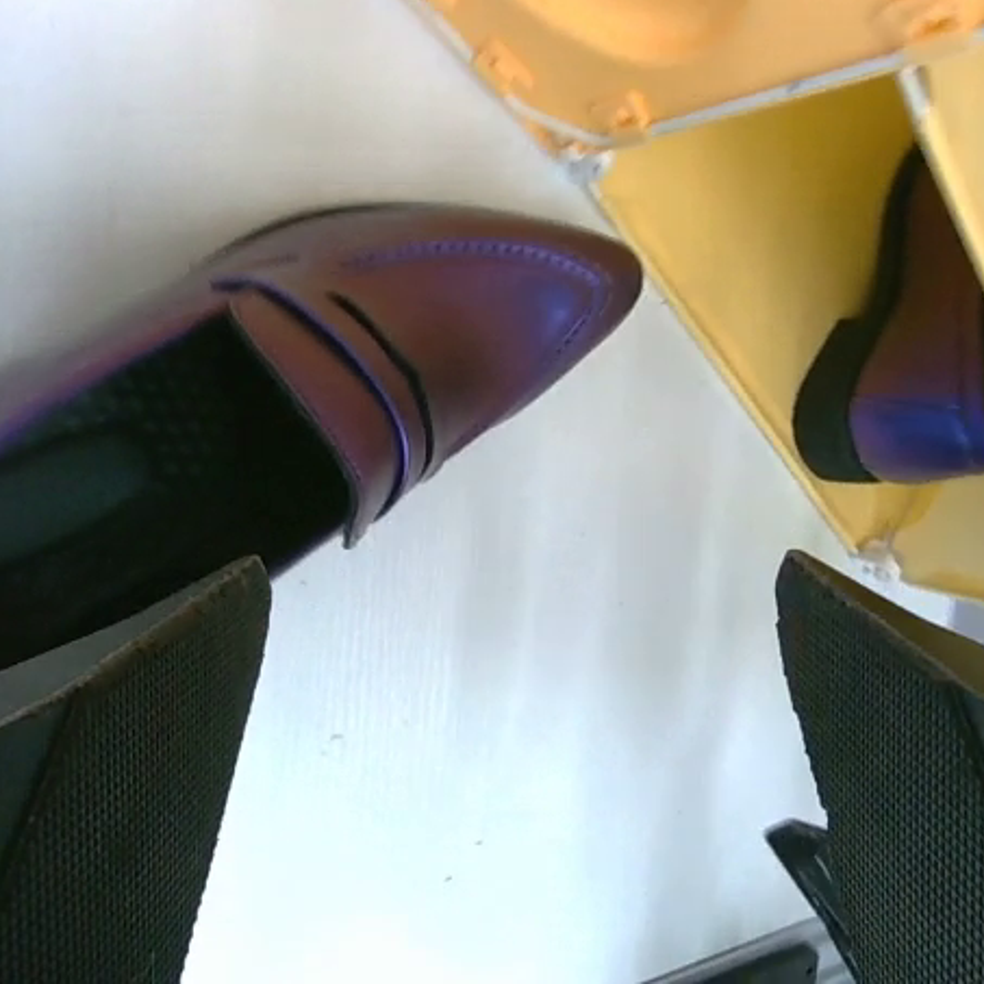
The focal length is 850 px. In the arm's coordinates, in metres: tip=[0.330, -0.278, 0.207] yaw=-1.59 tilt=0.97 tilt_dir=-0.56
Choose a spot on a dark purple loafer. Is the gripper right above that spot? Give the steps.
Dark purple loafer: at (259, 409)
Spot straight below the gripper: (236, 489)
Offset right in the image: about 0.007 m
Offset up in the image: about 0.025 m
Image right, in the arm's axes = (cos(yaw), sin(yaw)) = (cos(-1.59), sin(-1.59)) = (-0.019, -1.000)
Image up, in the arm's axes = (-sin(yaw), cos(yaw)) = (1.000, -0.019)
Move = offset right * image right + offset up * image up = 0.007 * (-0.019, -1.000) + 0.025 * (1.000, -0.019) = (0.025, -0.007) m
Goal = tip + move = (0.330, -0.278) + (0.025, -0.007) = (0.355, -0.285) m
Distance to move = sqrt(0.025^2 + (-0.007)^2) = 0.026 m
Lined up (within 0.02 m)? 0.026 >= 0.02, so no
